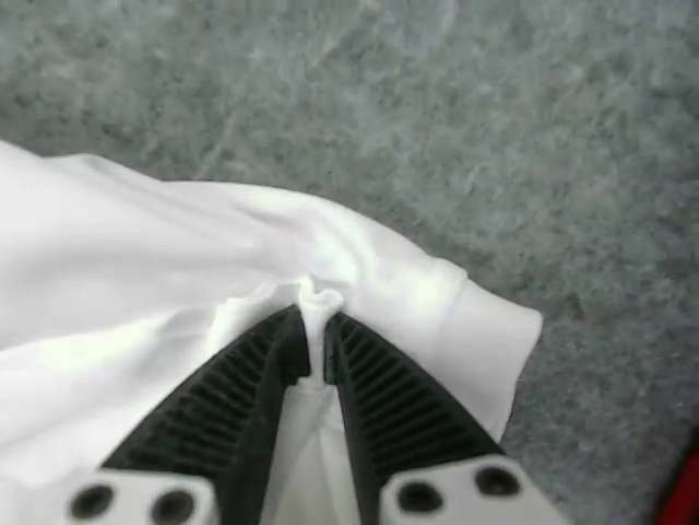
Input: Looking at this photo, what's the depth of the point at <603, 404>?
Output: 12.6 cm.
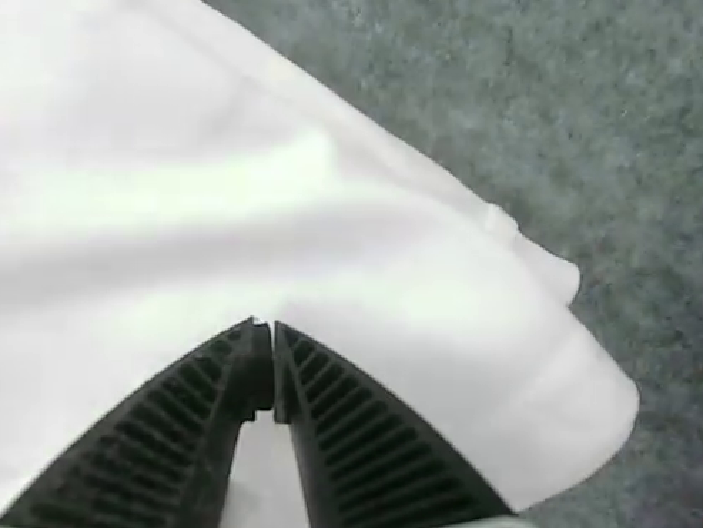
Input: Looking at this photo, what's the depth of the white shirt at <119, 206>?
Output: 13.4 cm.
